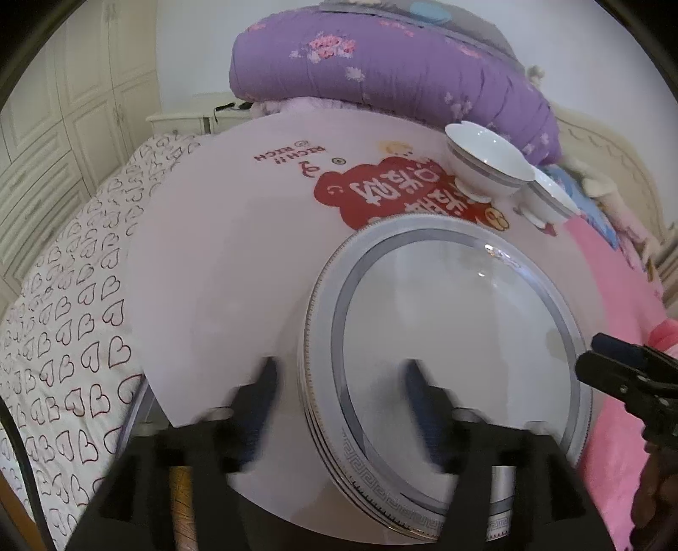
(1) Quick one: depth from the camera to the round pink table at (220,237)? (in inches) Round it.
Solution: The distance from the camera to the round pink table at (220,237) comes out to 8 inches.
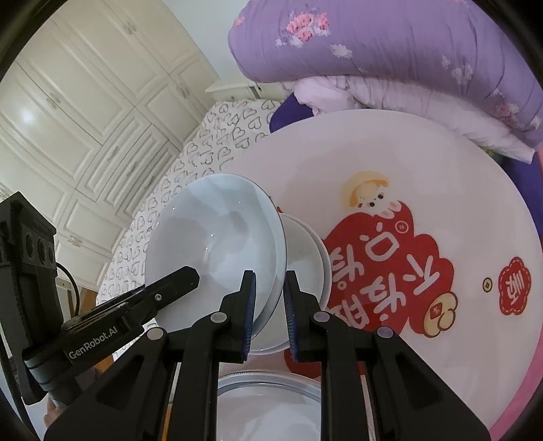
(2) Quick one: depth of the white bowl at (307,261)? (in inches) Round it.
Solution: The distance from the camera to the white bowl at (307,261) comes out to 6 inches.
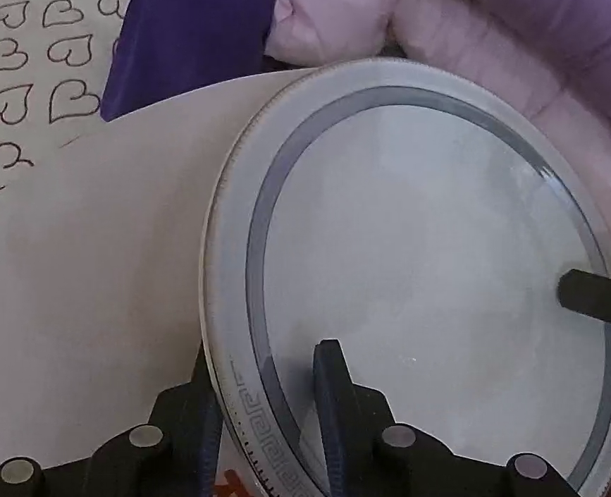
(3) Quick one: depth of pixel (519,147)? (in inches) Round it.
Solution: The distance from the camera to pixel (519,147) comes out to 7 inches.
